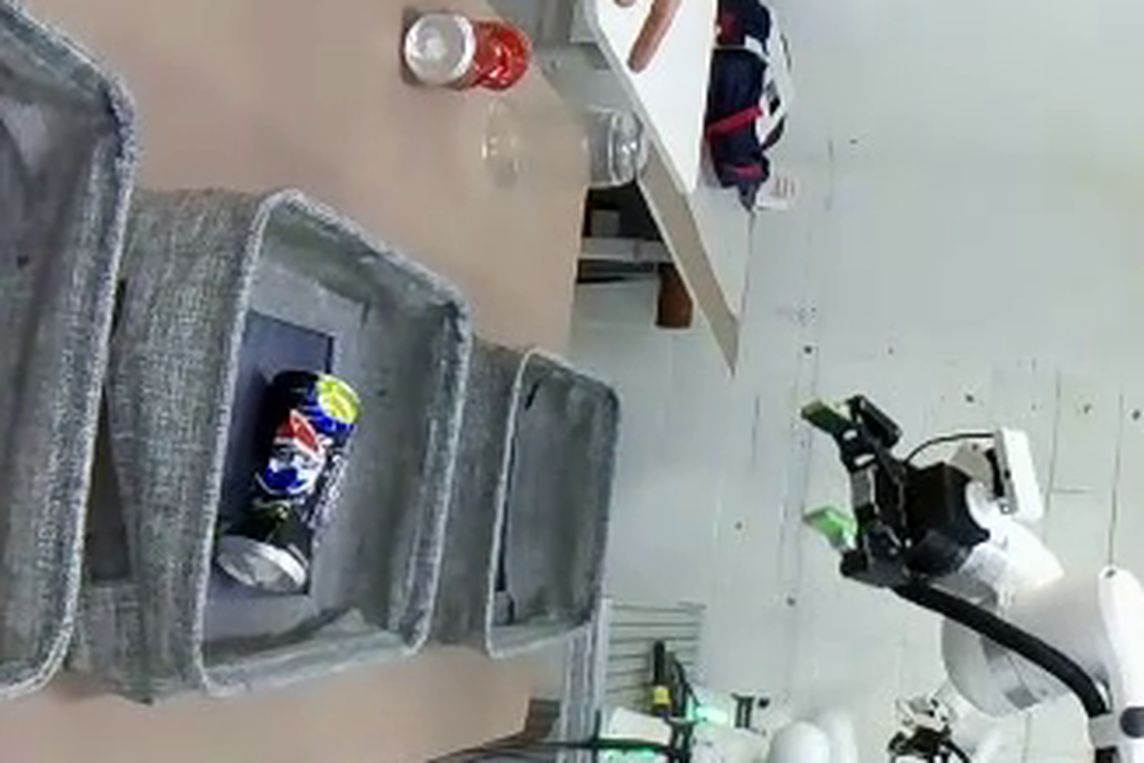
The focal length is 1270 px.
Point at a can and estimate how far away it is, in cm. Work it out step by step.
Pixel: (267, 547)
Opposite edges: (255, 590), (322, 376)
Span in the image = √((322 − 255)² + (590 − 376)²) = 224 px
Actual span ≈ 12.0 cm
Depth = focal length × actual span ÷ span in the image = 1270 × 12.0 ÷ 224 = 68.0 cm
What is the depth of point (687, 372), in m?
3.74
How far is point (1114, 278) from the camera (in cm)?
352.1
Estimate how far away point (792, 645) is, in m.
3.63
